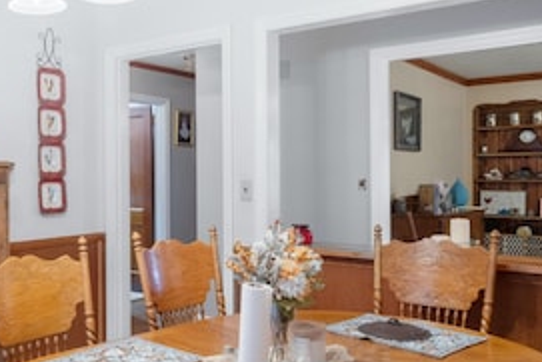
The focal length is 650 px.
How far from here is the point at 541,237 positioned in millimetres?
7519

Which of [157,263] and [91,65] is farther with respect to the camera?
[91,65]

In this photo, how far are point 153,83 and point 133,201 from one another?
1.19 metres

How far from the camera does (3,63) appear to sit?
3.33 meters

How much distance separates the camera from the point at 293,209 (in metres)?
5.13

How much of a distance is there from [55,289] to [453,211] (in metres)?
4.75

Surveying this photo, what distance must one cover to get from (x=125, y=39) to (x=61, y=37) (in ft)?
1.25

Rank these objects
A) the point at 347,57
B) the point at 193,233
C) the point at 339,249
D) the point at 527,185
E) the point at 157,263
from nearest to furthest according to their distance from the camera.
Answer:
the point at 157,263 → the point at 339,249 → the point at 347,57 → the point at 193,233 → the point at 527,185

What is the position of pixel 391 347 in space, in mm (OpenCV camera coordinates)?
(328, 476, 1932)

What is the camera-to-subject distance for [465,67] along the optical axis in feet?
23.4

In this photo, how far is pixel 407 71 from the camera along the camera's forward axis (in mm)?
6068

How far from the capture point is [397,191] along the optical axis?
5.84m

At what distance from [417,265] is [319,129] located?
2613 mm

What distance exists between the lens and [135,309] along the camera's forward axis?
18.7 ft

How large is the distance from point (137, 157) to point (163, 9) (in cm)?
276

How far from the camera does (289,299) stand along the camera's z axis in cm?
151

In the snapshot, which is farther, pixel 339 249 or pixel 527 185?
pixel 527 185

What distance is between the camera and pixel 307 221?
516 cm

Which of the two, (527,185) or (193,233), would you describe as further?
(527,185)

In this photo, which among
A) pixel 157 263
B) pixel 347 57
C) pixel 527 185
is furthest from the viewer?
pixel 527 185

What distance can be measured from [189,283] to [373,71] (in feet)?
9.29

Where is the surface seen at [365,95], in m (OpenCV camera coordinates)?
(0.62, -0.59, 4.87)

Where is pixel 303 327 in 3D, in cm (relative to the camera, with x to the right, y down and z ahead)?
(7, 37, 166)
